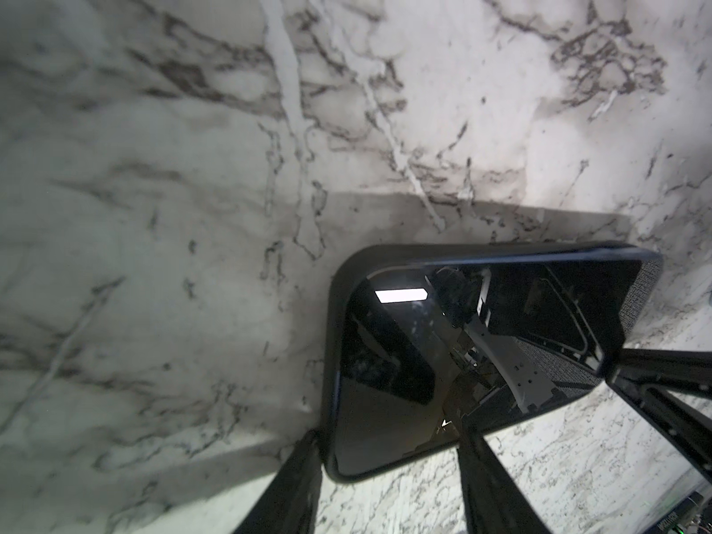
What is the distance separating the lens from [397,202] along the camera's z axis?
0.084 m

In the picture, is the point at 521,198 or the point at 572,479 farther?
the point at 572,479

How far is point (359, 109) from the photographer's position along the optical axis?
0.241 ft

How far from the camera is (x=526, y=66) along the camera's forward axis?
0.086 meters

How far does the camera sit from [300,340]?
85 millimetres

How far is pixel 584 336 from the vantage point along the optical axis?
119 millimetres

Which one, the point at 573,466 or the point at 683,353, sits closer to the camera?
the point at 683,353

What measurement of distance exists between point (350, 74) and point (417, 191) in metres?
0.032

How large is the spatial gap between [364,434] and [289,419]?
0.077 feet

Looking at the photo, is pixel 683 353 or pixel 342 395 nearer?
pixel 342 395

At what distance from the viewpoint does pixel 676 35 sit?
0.104 metres

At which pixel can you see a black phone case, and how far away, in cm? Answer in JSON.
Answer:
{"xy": [343, 277], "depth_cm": 8.0}

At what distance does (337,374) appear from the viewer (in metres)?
0.083

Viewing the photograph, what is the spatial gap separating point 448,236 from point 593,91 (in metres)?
0.072

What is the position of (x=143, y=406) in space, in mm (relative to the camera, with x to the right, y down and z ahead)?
(-50, 31, 76)

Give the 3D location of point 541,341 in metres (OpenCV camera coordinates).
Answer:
(0.074, 0.028, 0.111)

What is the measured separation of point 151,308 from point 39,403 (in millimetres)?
27

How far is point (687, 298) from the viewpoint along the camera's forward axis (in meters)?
0.175
